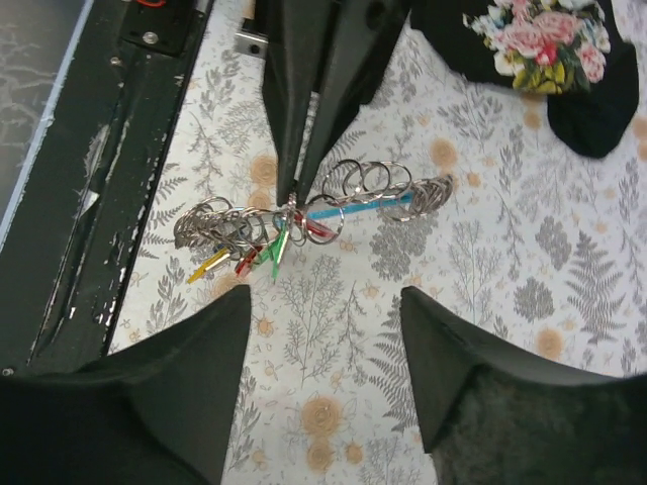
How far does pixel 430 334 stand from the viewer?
11.2cm

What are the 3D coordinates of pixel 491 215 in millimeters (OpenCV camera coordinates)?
(222, -42, 531)

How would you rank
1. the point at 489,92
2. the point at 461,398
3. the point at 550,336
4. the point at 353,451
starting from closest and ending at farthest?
1. the point at 461,398
2. the point at 353,451
3. the point at 550,336
4. the point at 489,92

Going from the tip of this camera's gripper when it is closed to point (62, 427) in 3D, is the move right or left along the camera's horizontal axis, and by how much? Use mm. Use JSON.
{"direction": "left", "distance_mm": 34}

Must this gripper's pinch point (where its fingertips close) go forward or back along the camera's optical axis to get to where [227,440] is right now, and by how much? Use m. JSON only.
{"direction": "back", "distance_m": 0.027}

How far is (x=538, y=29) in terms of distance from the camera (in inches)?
21.81

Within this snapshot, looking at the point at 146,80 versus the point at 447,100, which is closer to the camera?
the point at 146,80

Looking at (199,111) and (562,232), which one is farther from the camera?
(562,232)

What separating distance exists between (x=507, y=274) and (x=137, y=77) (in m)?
0.521

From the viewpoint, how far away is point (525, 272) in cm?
52.8

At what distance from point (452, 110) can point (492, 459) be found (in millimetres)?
547

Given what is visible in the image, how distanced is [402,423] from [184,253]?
31.8cm

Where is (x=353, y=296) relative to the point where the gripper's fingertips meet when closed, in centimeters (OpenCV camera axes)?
(3.2, 4.0, 32.3)

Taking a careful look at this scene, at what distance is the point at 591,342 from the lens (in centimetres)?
53.2

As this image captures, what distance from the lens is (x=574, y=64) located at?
0.533 m

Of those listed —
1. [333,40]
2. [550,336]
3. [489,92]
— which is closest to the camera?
[333,40]

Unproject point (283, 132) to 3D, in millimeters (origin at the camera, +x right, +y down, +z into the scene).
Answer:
(-18, -47, 164)

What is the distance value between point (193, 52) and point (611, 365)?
0.683 m

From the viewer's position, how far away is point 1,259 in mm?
397

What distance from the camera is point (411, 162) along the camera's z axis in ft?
1.704

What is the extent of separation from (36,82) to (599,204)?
2.446 ft

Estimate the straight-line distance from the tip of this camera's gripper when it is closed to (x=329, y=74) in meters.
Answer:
0.088

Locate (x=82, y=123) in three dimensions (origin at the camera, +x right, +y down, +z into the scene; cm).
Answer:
(-27.3, -13.8, 43.6)

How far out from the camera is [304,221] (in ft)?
0.607

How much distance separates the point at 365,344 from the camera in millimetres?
465

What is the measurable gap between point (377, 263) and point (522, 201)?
0.764 feet

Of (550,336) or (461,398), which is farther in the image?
(550,336)
